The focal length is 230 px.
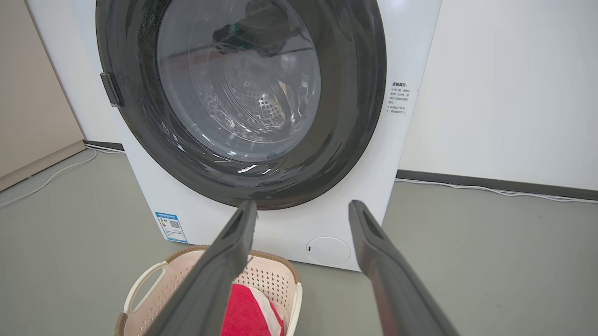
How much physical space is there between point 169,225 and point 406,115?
0.643 meters

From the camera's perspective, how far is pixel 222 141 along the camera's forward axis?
47.1cm

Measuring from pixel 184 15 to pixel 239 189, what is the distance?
32.0 centimetres

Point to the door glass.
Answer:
(252, 32)

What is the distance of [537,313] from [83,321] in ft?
3.480

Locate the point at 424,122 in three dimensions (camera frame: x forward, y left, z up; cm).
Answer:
(79.3, -44.0, 16.5)

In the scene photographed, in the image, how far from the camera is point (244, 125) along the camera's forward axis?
1.508 feet

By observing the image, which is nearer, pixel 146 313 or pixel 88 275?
pixel 146 313

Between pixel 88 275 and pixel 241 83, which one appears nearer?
pixel 241 83

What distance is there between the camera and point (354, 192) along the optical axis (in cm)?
45.8

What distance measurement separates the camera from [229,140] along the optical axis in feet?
1.543

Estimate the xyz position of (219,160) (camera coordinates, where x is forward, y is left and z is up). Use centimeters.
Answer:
(47.0, 16.3, 1.9)

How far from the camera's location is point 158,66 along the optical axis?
403mm

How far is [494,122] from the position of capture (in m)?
0.746

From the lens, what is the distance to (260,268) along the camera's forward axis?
1.633ft

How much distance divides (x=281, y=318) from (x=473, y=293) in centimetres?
48.3

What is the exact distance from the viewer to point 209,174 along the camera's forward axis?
47.6cm

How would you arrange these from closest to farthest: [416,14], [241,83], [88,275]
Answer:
1. [416,14]
2. [241,83]
3. [88,275]
